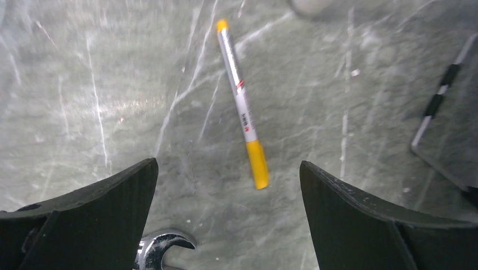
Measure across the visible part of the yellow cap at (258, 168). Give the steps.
Real size: about 4.2 cm
Endpoints: (253, 141), (263, 187)
Size in the image = sqrt((263 - 253)^2 + (187 - 141)^2) = 47 px
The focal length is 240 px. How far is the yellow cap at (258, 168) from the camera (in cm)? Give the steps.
Distance from the camera = focal length * real size / size in the image = 240 * 4.2 / 47 = 21.4 cm
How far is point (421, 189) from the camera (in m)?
0.271
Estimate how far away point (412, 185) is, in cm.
26.8
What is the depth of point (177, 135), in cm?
19.8
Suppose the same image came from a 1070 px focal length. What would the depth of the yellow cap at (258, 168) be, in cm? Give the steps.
Distance from the camera = focal length * real size / size in the image = 1070 * 4.2 / 47 = 95.6 cm
